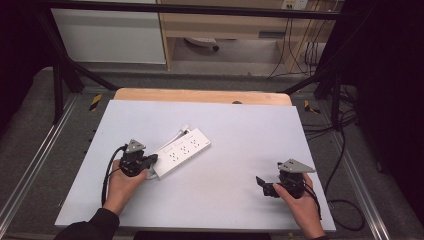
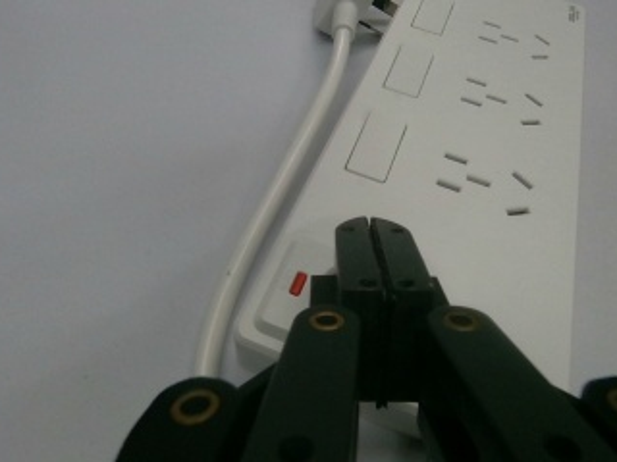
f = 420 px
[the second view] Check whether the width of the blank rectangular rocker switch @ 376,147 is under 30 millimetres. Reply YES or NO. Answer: YES
